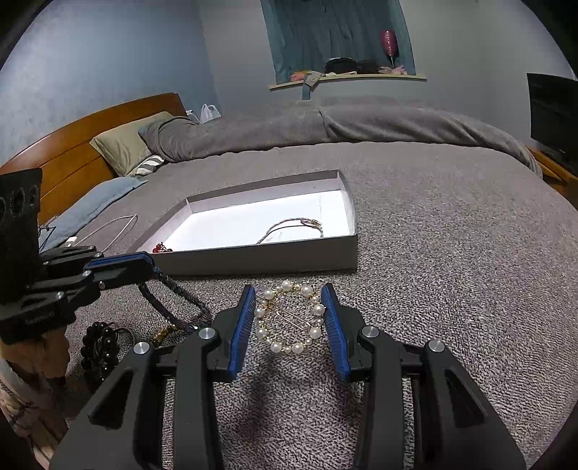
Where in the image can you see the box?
[253,259]

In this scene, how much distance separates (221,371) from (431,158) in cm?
55.3

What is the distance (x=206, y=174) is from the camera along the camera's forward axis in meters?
0.666

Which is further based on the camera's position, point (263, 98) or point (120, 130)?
point (263, 98)

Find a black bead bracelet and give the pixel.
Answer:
(99,347)

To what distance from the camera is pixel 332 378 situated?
118 mm

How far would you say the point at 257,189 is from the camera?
1.218 ft

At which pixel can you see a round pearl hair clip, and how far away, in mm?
[289, 318], 164 mm

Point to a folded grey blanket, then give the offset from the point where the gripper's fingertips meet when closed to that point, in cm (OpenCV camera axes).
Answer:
(361, 123), offset (24.2, -40.3, 49.3)

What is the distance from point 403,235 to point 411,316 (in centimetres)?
11.2

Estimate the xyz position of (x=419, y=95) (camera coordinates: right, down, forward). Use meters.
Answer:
(1.295, -1.374, 1.548)

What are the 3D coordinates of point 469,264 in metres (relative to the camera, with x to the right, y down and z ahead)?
(0.172, 0.026, 0.155)

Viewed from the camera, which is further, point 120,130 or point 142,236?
point 120,130

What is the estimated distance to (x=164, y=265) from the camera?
23.3cm

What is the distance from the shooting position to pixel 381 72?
1726 millimetres

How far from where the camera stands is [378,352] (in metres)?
0.066

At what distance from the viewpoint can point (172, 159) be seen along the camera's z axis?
1048 millimetres

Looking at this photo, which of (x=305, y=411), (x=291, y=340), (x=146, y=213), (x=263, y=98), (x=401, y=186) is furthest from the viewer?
(x=263, y=98)

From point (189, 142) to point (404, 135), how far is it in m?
0.990

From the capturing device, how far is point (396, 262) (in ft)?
0.622

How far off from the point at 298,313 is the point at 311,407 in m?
0.076
